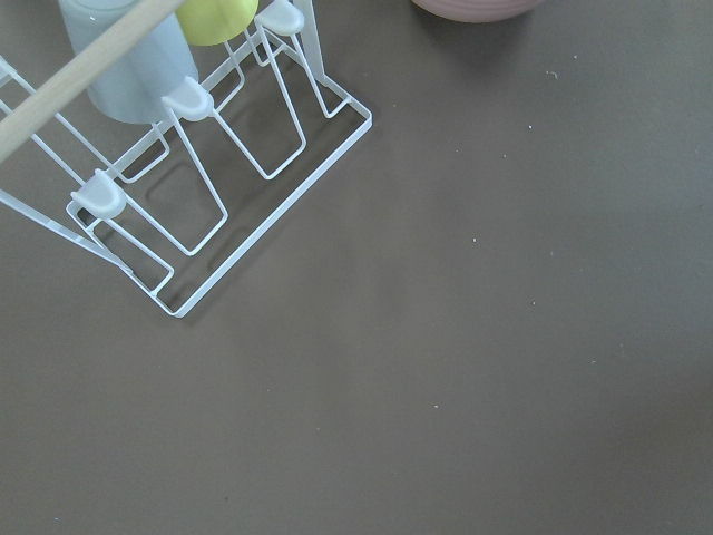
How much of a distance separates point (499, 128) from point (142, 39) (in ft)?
0.919

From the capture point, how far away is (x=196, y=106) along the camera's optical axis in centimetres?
26.7

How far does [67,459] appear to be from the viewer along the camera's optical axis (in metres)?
0.377

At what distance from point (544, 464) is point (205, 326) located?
268 mm

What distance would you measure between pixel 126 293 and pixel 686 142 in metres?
0.467

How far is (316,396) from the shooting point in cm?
38.2

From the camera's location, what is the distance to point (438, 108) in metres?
0.436

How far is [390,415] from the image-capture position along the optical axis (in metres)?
0.378

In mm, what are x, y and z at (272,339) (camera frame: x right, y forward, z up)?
(-64, 394, -52)

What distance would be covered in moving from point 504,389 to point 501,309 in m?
0.059

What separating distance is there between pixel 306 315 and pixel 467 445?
150mm

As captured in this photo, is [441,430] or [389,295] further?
[389,295]

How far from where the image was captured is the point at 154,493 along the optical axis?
37.0 cm

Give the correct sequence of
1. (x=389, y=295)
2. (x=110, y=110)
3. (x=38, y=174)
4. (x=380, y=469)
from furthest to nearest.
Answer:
(x=38, y=174), (x=389, y=295), (x=380, y=469), (x=110, y=110)

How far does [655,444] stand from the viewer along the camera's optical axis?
0.368 meters

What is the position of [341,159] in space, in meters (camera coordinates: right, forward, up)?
(-0.013, 0.428, 0.091)

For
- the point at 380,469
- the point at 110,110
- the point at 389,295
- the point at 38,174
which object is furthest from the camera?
the point at 38,174

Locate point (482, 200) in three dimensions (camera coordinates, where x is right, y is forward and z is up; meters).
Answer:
(0.101, 0.415, 0.056)

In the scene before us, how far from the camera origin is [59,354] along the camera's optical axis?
0.395 m

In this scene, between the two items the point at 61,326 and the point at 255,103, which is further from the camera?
the point at 255,103

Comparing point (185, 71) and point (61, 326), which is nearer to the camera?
point (185, 71)

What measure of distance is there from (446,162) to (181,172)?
0.219 meters

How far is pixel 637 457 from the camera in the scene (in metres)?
0.366
